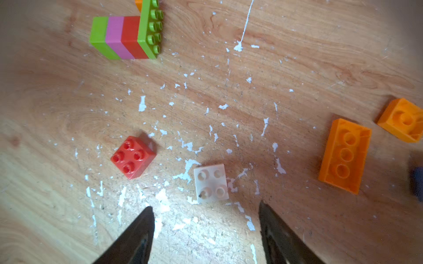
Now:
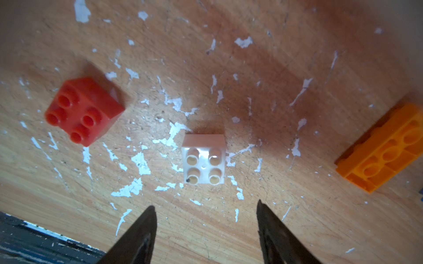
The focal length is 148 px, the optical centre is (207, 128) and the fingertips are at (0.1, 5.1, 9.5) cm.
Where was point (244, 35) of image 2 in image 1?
[223, 103]
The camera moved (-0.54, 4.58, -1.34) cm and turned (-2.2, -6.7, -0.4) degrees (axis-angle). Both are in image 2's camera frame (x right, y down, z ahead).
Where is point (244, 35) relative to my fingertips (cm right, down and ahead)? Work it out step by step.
Match in image 1: (223, 103)
Lens distortion: small
Corrected for the turn = (223, 103) rotated by (2.2, 6.7, 0.4) degrees = (241, 97)
Disparity in y = 97 − 35 = 62 px
Pixels from centre = 97 − 128 = -31 px
Depth = (focal length × move down − pixels from centre × move ahead) / disparity = (148 × 4.58 − (-31) × (-1.34)) / 62 = (677.84 − 41.54) / 62 = 636.3 / 62 = 10.3 cm
Right of the camera ≈ 2.6 cm
Down from the camera ≈ -6.1 cm
Offset = (right, down, depth) − fingertips = (2.6, -6.1, 10.3) − (0.1, 5.1, 9.5) = (2.5, -11.2, 0.8) cm
Between the fingers? no
